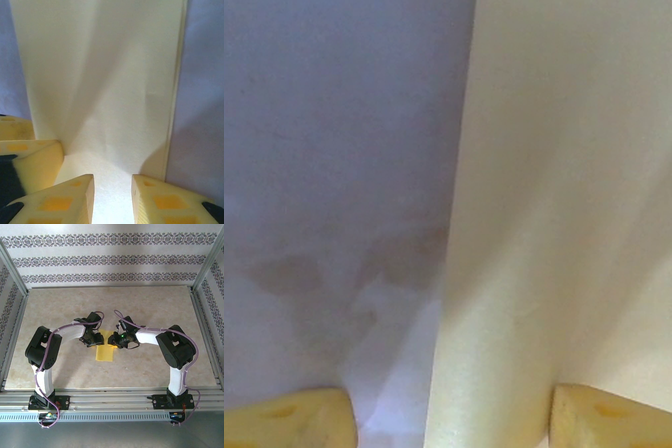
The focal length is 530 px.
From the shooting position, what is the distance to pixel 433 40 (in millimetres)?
72

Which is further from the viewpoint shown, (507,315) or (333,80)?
(507,315)

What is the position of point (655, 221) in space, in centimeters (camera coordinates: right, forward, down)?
(3.7, 9.5, 0.0)

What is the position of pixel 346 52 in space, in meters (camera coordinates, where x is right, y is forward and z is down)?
(-0.014, 0.069, -0.023)

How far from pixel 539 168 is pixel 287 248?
4.1 centimetres

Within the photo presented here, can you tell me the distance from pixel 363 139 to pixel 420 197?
0.01 m

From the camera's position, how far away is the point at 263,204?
2.90 inches

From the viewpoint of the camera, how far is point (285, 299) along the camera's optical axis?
8.0 cm

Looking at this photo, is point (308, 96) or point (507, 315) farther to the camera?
point (507, 315)

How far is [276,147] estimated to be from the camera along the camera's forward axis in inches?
2.81

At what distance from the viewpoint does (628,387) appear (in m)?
0.11

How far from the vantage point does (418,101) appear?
7.4 cm

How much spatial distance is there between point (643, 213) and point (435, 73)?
46mm

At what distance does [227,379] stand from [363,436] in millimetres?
27

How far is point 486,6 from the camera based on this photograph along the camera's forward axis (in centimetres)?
7.2

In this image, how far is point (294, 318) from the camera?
0.08 m

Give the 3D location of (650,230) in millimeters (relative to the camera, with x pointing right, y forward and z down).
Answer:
(37, 95, 1)

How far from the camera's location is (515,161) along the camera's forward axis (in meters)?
0.08

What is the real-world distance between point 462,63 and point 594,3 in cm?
2.2
